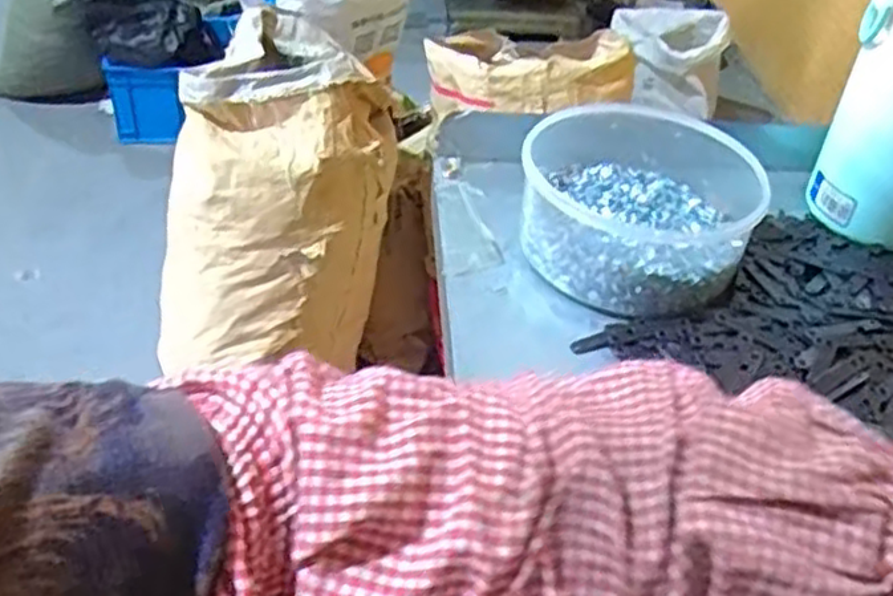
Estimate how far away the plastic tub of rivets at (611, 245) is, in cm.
56.7
